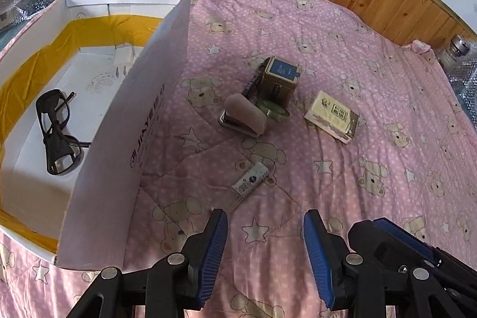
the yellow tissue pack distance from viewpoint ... 309 millimeters.
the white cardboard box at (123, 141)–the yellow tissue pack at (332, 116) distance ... 258 millimeters.
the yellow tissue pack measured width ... 74 millimeters.
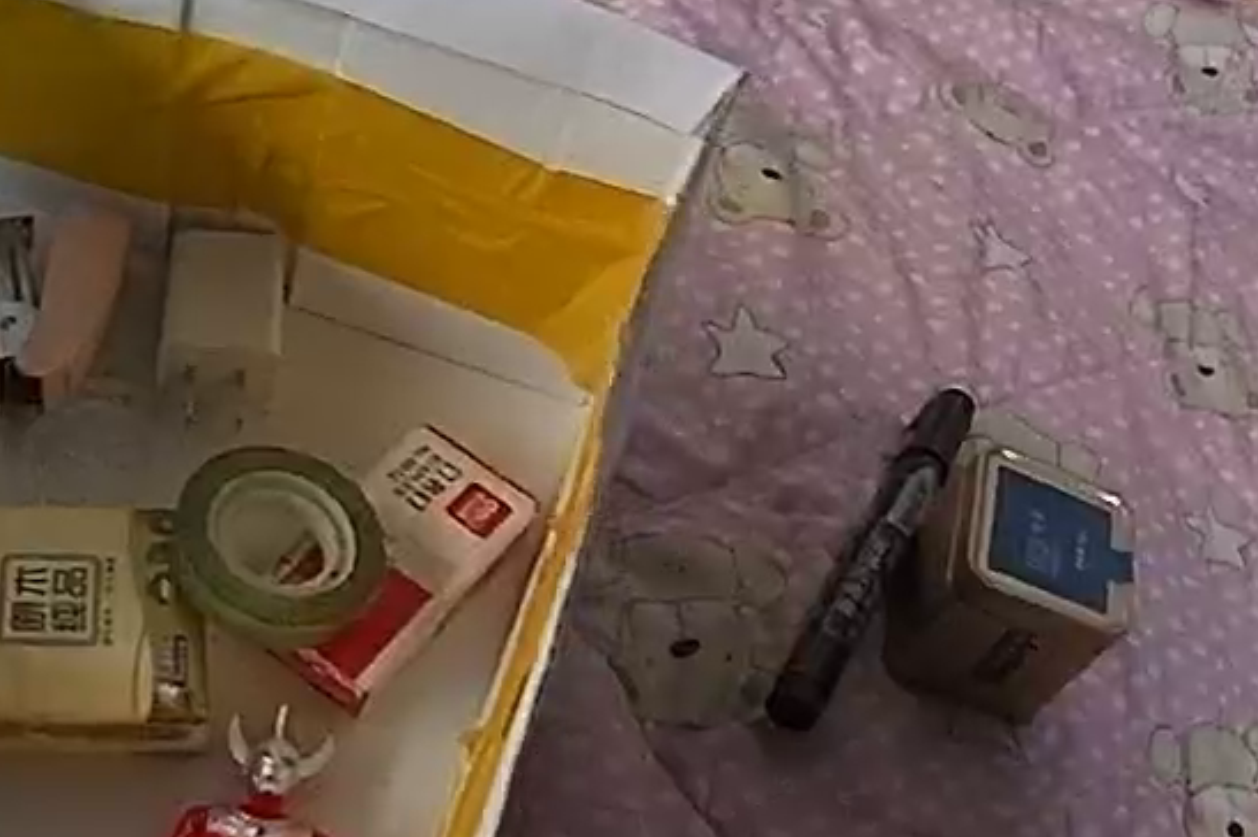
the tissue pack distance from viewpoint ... 273 millimeters.
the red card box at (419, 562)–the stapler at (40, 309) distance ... 116 millimeters.
